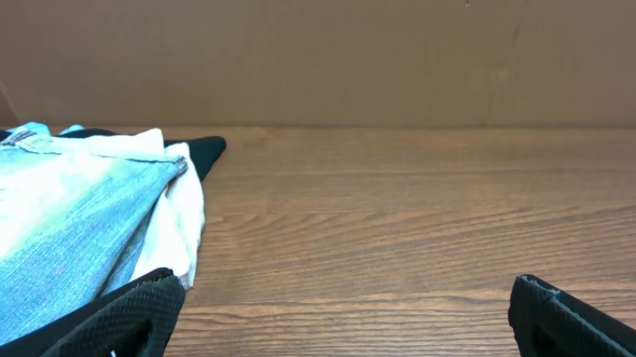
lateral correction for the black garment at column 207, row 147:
Left by 0.20 m.
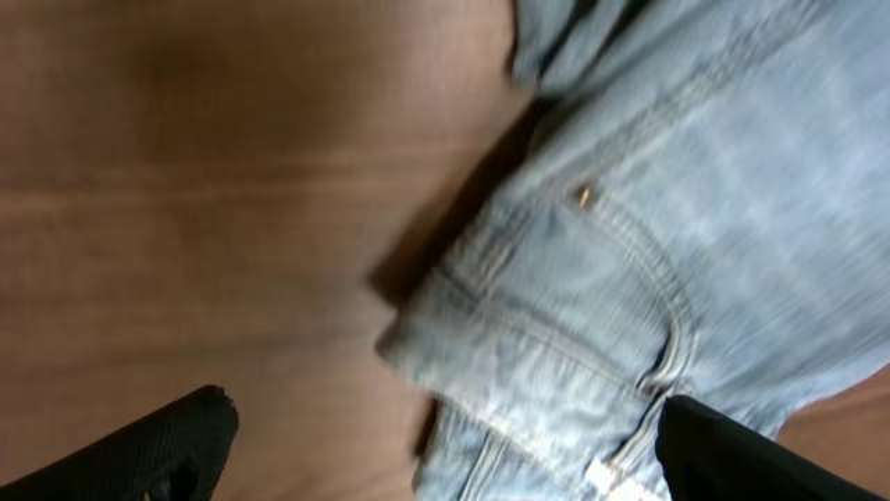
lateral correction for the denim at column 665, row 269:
Right by 0.09 m.
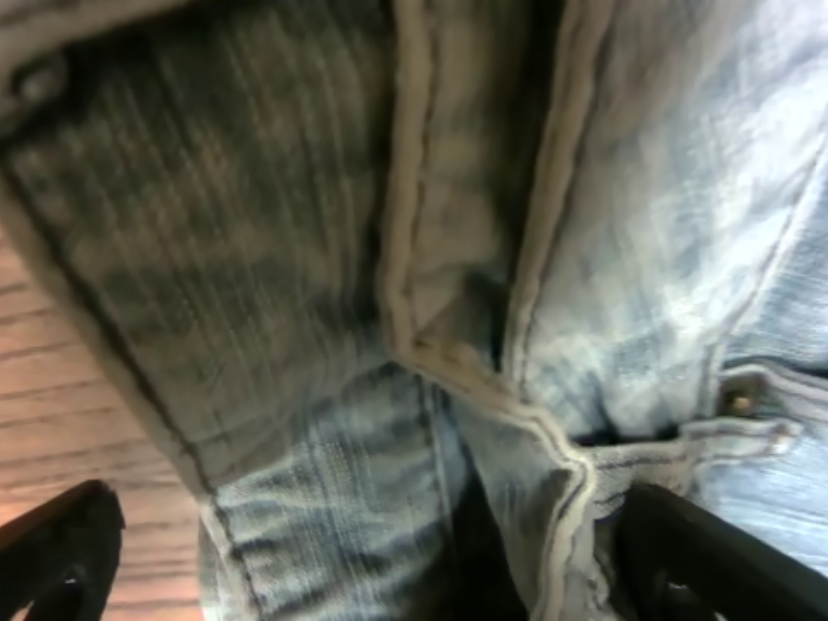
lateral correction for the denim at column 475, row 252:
Right by 0.02 m.
